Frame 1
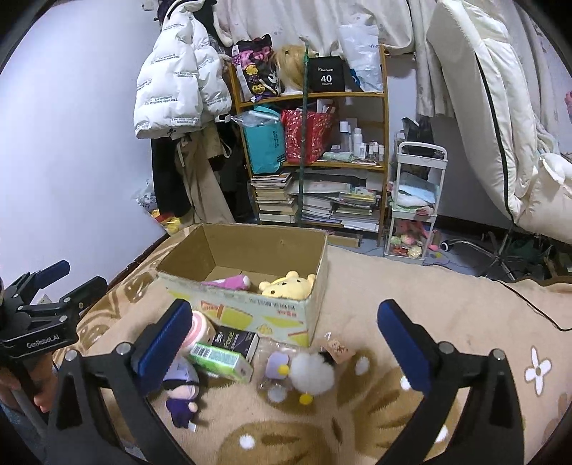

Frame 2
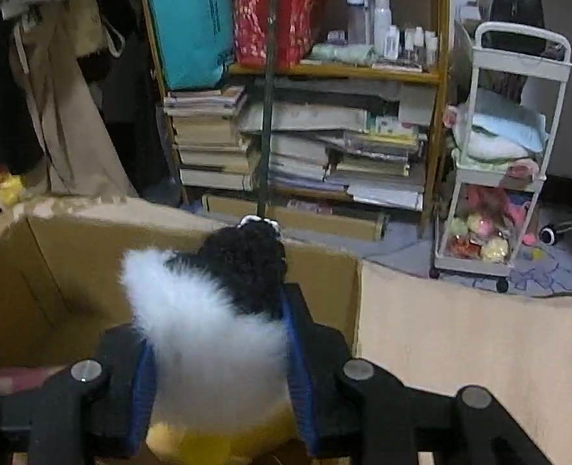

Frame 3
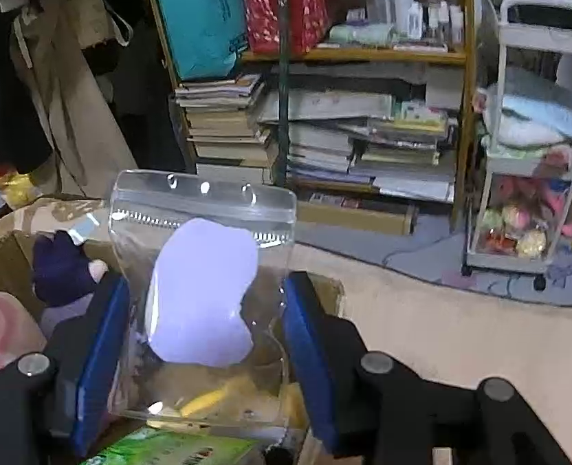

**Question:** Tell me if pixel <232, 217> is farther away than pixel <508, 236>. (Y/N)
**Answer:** N

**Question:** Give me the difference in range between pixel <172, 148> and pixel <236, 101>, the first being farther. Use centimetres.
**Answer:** 20.8

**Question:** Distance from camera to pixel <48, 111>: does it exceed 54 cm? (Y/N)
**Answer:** Y

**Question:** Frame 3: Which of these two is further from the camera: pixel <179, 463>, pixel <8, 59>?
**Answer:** pixel <8, 59>

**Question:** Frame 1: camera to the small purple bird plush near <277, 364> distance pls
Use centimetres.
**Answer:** 27.4

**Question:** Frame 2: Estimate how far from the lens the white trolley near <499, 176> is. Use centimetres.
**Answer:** 70.0

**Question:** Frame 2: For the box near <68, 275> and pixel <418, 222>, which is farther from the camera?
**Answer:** pixel <418, 222>

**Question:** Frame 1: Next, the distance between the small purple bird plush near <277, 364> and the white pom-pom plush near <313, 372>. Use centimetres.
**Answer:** 6.1

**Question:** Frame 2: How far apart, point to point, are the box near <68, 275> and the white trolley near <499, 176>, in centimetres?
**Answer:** 73.7

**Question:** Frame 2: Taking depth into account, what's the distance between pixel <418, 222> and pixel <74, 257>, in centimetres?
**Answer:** 90.9

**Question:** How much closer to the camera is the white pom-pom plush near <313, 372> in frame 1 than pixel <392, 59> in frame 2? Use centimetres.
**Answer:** 59.4

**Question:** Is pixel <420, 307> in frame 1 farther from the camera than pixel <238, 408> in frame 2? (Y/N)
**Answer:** Y

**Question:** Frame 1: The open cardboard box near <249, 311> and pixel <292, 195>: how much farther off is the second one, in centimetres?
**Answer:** 85.7

